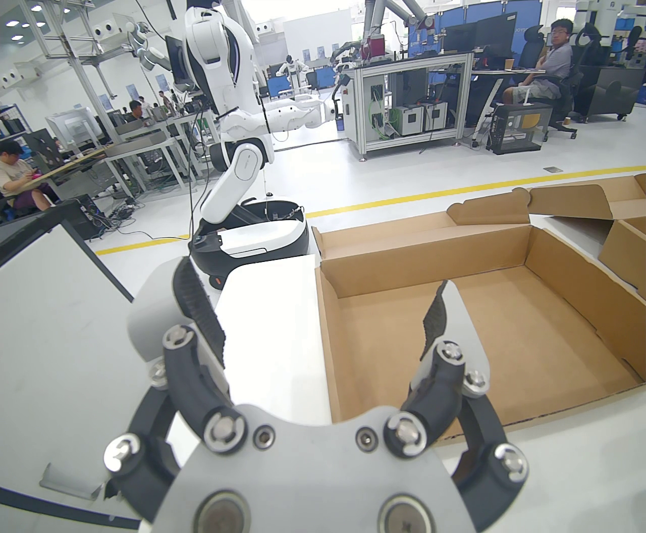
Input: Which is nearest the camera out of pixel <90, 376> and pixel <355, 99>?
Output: pixel <90, 376>
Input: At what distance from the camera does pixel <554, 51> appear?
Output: about 209.6cm
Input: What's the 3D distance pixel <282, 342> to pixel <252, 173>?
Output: about 112.7cm
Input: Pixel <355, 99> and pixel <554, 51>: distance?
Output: about 208.7cm
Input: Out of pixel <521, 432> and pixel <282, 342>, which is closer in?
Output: pixel <521, 432>
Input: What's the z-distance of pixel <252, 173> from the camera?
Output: about 124.9cm
